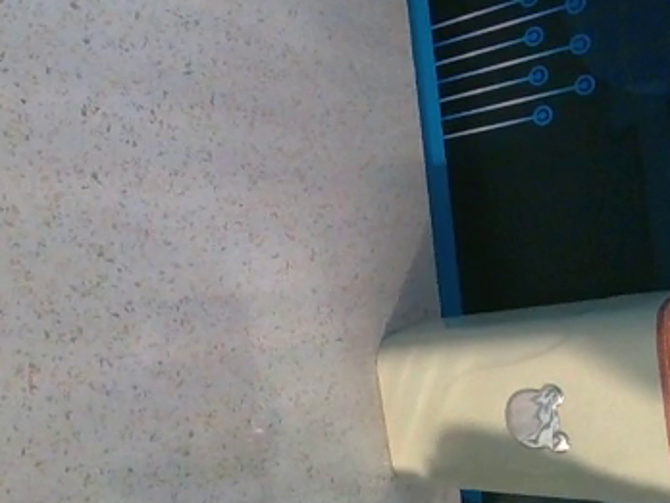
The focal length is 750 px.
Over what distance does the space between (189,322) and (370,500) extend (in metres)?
0.22

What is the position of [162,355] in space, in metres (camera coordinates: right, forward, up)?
(-0.090, 0.383, -0.054)

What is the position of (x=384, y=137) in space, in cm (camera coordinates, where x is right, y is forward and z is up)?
(3.9, 63.1, 9.2)

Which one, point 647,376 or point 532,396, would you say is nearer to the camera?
point 647,376

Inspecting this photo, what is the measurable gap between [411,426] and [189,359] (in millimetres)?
221

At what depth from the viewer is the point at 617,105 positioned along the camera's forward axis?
2.232 feet

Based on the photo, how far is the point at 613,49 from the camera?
0.68 metres

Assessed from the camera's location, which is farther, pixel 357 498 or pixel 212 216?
pixel 357 498

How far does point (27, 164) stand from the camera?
328 mm

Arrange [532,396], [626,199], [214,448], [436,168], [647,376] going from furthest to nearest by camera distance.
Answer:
1. [436,168]
2. [626,199]
3. [532,396]
4. [647,376]
5. [214,448]

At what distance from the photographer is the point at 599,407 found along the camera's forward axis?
1.588ft

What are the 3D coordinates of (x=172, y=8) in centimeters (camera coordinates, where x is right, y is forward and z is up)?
(-9.3, 42.6, 13.7)

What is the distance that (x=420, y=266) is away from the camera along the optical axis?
0.66m

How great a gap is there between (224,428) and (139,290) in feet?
0.32

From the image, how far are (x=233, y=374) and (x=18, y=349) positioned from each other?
0.477ft

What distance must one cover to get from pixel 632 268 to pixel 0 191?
1.766 feet

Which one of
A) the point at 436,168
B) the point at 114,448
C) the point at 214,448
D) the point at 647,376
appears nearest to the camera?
the point at 114,448

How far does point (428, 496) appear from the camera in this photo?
61.9 cm

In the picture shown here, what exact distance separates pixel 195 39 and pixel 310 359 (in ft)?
0.70

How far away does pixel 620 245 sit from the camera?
0.68 meters

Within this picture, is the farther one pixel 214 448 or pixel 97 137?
pixel 214 448

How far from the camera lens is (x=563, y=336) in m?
0.50

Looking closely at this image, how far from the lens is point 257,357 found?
449 mm
